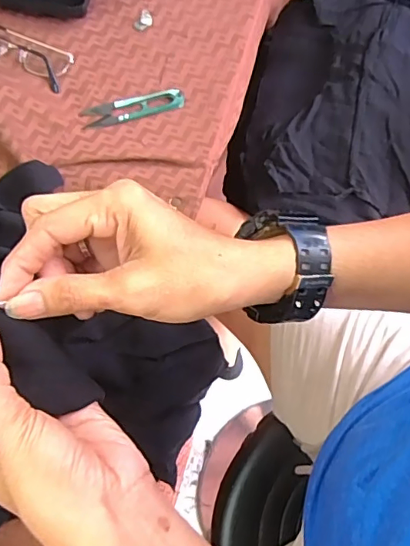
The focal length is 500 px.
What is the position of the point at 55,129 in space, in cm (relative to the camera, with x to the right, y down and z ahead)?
(-14.6, -14.0, 49.7)

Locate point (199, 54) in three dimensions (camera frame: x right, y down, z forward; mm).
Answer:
(-5, -230, 534)

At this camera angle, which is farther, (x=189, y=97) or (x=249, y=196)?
(x=249, y=196)

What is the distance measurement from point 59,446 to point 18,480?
0.070 feet

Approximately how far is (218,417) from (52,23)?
0.76 meters

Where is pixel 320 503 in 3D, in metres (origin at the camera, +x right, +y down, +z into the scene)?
(0.099, 0.199, 0.429)

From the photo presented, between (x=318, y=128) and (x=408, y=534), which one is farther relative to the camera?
(x=318, y=128)

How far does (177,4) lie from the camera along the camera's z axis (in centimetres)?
55.5

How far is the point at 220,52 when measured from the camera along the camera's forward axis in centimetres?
53.5

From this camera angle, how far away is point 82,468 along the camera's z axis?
0.23 meters

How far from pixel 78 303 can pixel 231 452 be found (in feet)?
2.75

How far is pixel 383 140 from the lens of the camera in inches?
23.03

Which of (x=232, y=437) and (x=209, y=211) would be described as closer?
(x=209, y=211)

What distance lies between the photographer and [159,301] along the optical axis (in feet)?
0.83

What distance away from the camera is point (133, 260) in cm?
25.7

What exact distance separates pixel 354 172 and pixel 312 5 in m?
0.27

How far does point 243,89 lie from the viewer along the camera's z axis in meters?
0.55

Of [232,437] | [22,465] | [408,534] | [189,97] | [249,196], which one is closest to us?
[22,465]

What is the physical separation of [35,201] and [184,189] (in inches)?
8.61

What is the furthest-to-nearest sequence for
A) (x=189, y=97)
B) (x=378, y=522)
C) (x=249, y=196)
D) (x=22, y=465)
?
1. (x=249, y=196)
2. (x=189, y=97)
3. (x=378, y=522)
4. (x=22, y=465)

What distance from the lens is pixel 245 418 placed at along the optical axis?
103.5 centimetres

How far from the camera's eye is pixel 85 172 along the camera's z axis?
484mm

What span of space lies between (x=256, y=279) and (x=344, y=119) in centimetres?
39.8
